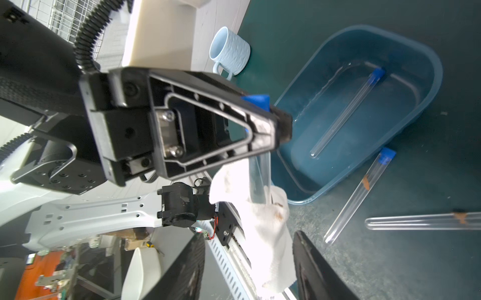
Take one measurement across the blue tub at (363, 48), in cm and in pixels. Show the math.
Physical span ≈ 16.4 cm
Opposite edges: (307, 62), (380, 148)
Apparent span = √((380 − 307)² + (148 − 62)²) = 113 px
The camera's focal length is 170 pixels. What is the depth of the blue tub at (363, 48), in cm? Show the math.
Depth = focal length × physical span / apparent span = 170 × 16.4 / 113 = 24.7 cm
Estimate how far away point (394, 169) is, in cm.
22.6
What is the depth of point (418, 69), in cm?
20.8
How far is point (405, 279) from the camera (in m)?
0.198
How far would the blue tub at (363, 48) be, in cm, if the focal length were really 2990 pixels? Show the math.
Depth = focal length × physical span / apparent span = 2990 × 16.4 / 113 = 433.9 cm
